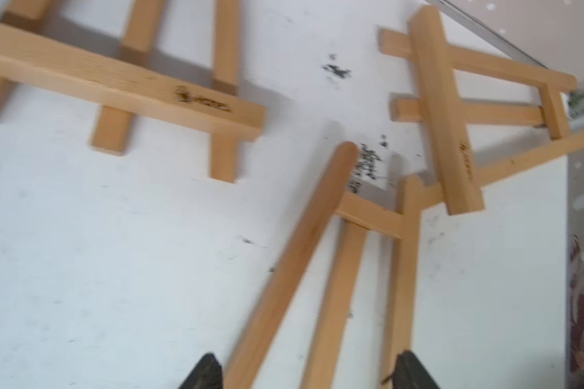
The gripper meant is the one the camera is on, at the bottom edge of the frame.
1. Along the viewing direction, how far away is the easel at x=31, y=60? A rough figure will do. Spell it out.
one hundred ninety-four millimetres
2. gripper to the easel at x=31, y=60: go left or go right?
left
